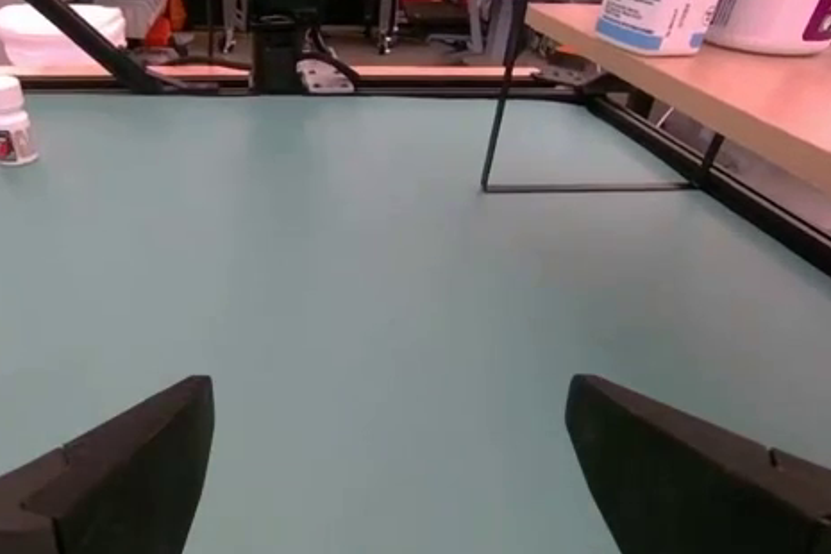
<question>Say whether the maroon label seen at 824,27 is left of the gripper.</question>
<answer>no</answer>
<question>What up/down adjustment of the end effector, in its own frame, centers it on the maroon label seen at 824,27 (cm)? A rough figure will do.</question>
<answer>up by 8</answer>
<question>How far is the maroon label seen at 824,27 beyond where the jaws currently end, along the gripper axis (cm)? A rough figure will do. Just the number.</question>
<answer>23</answer>
